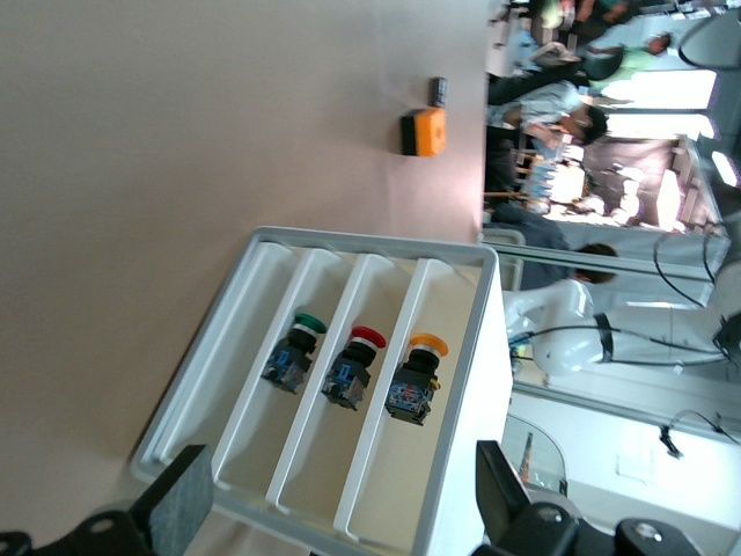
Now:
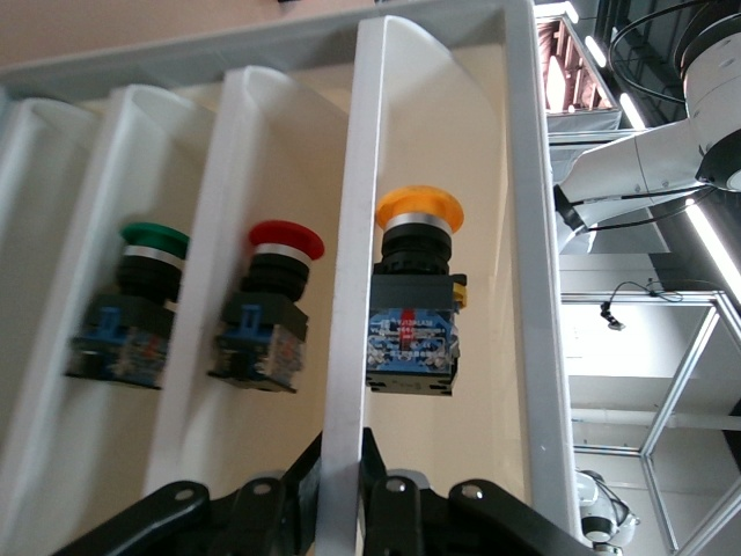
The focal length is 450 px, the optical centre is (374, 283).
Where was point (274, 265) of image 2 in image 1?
[360, 348]
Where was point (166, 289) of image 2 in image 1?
[308, 347]
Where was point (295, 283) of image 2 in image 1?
[368, 358]
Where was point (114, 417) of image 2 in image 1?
[272, 400]
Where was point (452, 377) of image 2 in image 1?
[419, 415]
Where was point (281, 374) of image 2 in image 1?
[352, 400]
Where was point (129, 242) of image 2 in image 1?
[296, 321]
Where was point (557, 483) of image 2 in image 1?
[442, 461]
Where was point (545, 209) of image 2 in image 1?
[472, 357]
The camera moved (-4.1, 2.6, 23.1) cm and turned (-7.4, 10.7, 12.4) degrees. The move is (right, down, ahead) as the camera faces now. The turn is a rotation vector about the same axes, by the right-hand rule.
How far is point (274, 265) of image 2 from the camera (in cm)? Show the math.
Same point in image 1: (360, 348)
Lens distortion: small
Without the rotation = (360, 348) rotated by (7.4, -10.7, -12.4) degrees = (284, 301)
Shift in y = 301 − 265 = 36 px
Pixels from centre = 301 − 283 = 18 px
Depth = (focal length × move down − pixels from centre × move ahead) / shift = (450 × 2.6 − 18 × 23.1) / 36 = (1170 − 415.8) / 36 = 754.2 / 36 = 21.0 cm
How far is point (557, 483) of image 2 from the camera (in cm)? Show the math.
Same point in image 1: (442, 461)
Lens distortion: small
Without the rotation = (442, 461) rotated by (7.4, -10.7, -12.4) degrees = (385, 386)
Shift in x = 385 − 557 = -172 px
Pixels from centre = 385 − 374 = 11 px
Depth = (focal length × move right − pixels from centre × move ahead) / shift = (450 × (-4.1) − 11 × 23.1) / (-172) = (-1845 − 254.1) / (-172) = -2099.1 / (-172) = 12.2 cm
